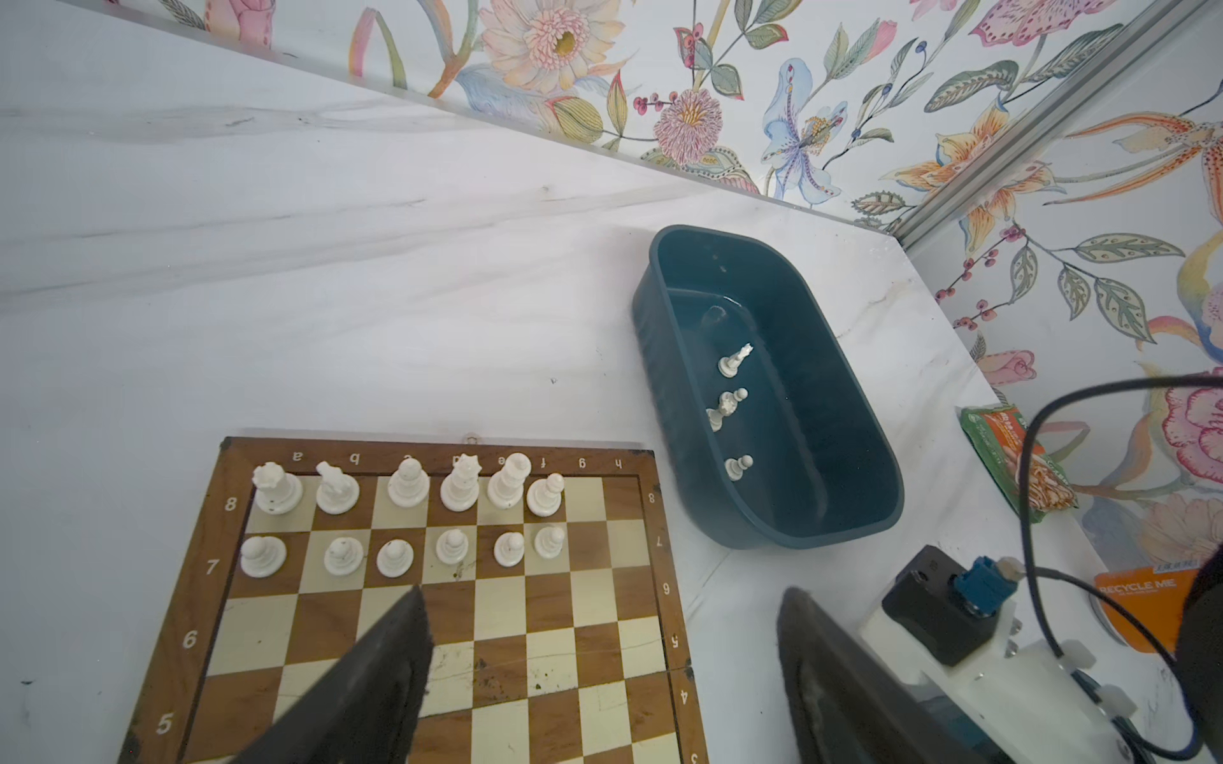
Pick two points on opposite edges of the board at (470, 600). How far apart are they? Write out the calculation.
Real size ≈ 23.9 cm
Edges: (171, 600), (679, 600)
Apparent size = 679 - 171 = 508 px
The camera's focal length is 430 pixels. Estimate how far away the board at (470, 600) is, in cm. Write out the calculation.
Distance from the camera = focal length × real size / apparent size = 430 × 23.9 / 508 = 20.2 cm
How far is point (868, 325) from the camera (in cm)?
53.1
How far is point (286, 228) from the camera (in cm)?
29.3
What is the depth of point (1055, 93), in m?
0.570
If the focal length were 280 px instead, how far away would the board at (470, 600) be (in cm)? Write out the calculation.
Distance from the camera = focal length × real size / apparent size = 280 × 23.9 / 508 = 13.2 cm
